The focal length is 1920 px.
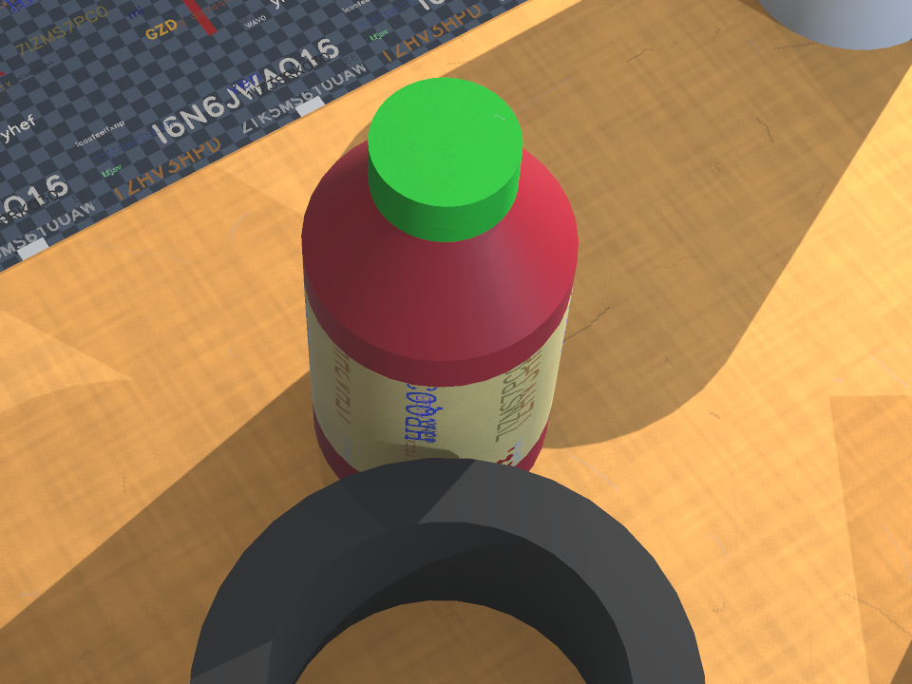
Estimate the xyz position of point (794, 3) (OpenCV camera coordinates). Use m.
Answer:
(0.092, -0.092, 0.524)

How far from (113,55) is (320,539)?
116.0 centimetres

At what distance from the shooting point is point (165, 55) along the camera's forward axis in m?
1.513

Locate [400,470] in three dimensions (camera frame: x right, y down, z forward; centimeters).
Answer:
(-1.2, 2.8, 41.6)

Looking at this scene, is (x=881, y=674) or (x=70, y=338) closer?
(x=881, y=674)

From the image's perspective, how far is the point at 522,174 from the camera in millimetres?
391

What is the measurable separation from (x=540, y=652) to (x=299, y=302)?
0.110m

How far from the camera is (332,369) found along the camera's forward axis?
416 mm

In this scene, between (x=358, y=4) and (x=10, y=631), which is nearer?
(x=10, y=631)

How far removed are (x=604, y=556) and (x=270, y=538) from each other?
0.071 metres

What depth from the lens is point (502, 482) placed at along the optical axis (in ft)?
1.364

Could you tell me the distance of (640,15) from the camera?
53.6 centimetres

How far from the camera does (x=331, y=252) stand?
1.288 feet

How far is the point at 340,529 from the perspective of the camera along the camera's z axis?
0.409m

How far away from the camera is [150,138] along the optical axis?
1.476m

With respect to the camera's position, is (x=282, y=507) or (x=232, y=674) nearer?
(x=232, y=674)

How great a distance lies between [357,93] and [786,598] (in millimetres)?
177
